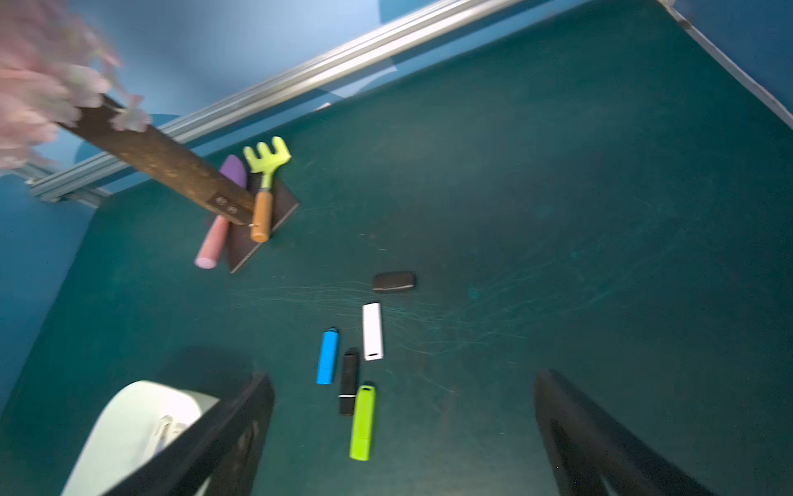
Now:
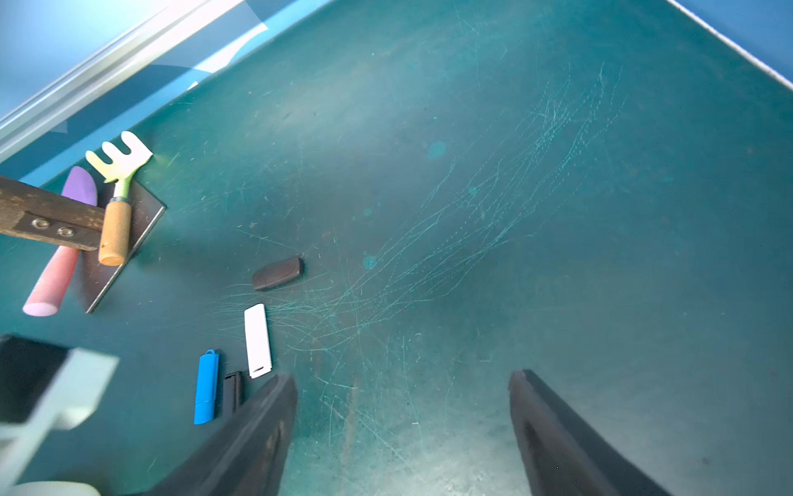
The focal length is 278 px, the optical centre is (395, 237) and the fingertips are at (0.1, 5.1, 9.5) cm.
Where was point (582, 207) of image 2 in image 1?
[676, 294]
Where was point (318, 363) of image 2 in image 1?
[422, 363]
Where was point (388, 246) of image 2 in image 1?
[491, 283]
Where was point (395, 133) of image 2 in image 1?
[506, 188]
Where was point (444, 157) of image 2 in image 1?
[550, 220]
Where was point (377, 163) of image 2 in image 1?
[487, 210]
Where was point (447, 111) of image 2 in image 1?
[556, 181]
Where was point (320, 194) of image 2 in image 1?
[434, 225]
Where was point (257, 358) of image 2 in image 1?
[372, 345]
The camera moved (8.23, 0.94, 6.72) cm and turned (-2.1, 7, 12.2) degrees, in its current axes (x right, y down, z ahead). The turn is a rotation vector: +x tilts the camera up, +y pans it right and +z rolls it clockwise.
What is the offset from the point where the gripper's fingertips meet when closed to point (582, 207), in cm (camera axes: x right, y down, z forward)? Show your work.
Same point in image 1: (676, 294)
Lens distortion: small
With the camera's turn undone = (676, 294) rotated by (2.1, -7, -12.2) degrees = (618, 227)
Disparity in x = 618 - 582 = 36 px
Pixels from centre = 618 - 395 = 223 px
Depth = (focal length * move right - pixels from centre * move ahead) / disparity = (278 * 8.23 - 223 * 6.72) / 36 = (2287.94 - 1498.56) / 36 = 789.38 / 36 = 21.9 cm
Right of the camera ~ 14.7 cm
Down from the camera ~ -2.2 cm
Offset = (right, down, depth) - fingertips = (14.7, -2.2, 21.9) - (0.1, 5.1, 9.5) = (14.6, -7.3, 12.4) cm
Between the fingers? no
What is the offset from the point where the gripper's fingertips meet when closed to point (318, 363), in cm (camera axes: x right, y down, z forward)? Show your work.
Same point in image 1: (422, 363)
Lens distortion: small
With the camera's turn undone = (422, 363) rotated by (2.1, -7, -12.2) degrees = (412, 345)
Disparity in x = 412 - 318 = 94 px
Pixels from centre = 412 - 395 = 17 px
Depth = (focal length * move right - pixels from centre * move ahead) / disparity = (278 * 8.23 - 17 * 6.72) / 94 = (2287.94 - 114.24) / 94 = 2173.7 / 94 = 23.1 cm
Right of the camera ~ -6.4 cm
Down from the camera ~ 9.8 cm
Offset = (right, down, depth) - fingertips = (-6.4, 9.8, 23.1) - (0.1, 5.1, 9.5) = (-6.5, 4.7, 13.6) cm
Between the fingers? no
